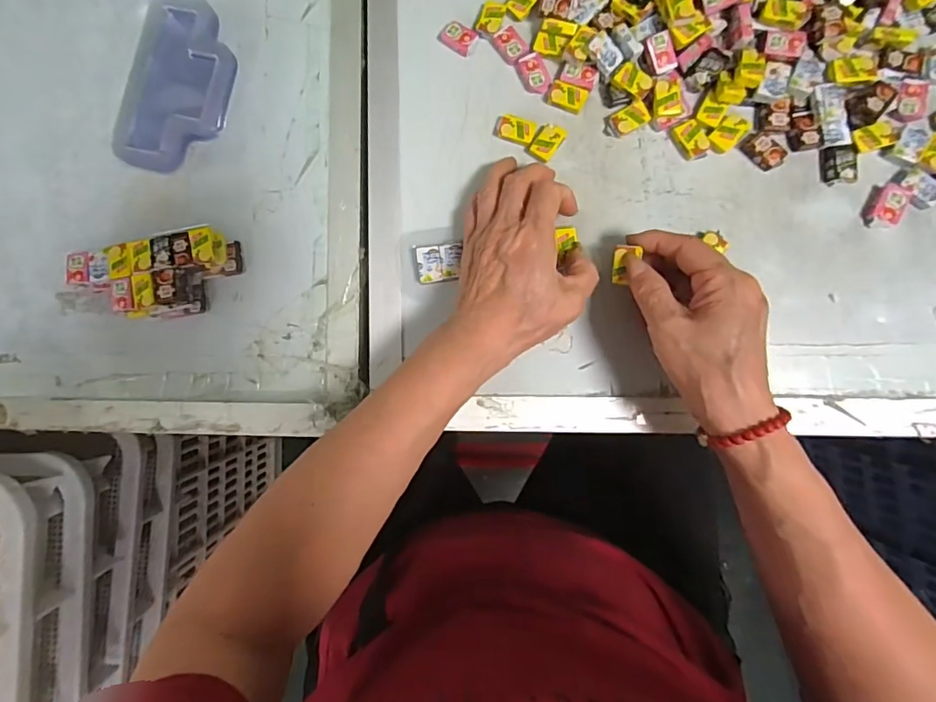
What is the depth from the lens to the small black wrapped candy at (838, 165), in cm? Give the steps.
Opposite edges: (838, 145), (838, 184)
Actual size parallel to the image plane ~ 2.6 cm
Size in pixels = 184 - 145 = 39 px
Focal length ~ 490 px
Depth = focal length * actual size / size in pixels = 490 * 2.6 / 39 = 32.7 cm
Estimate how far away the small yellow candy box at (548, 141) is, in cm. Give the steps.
Opposite edges: (557, 125), (536, 160)
Actual size parallel to the image plane ~ 3.0 cm
Size in pixels = sqrt((557 - 536)**2 + (160 - 125)**2) = 41 px
Depth = focal length * actual size / size in pixels = 490 * 3.0 / 41 = 35.9 cm
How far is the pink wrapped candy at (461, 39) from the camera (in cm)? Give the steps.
Opposite edges: (440, 31), (470, 50)
Actual size parallel to the image plane ~ 2.8 cm
Size in pixels = sqrt((470 - 440)**2 + (50 - 31)**2) = 36 px
Depth = focal length * actual size / size in pixels = 490 * 2.8 / 36 = 38.1 cm
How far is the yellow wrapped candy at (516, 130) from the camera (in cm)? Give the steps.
Opposite edges: (495, 123), (534, 136)
Actual size parallel to the image plane ~ 3.1 cm
Size in pixels = sqrt((534 - 495)**2 + (136 - 123)**2) = 41 px
Depth = focal length * actual size / size in pixels = 490 * 3.1 / 41 = 37.0 cm
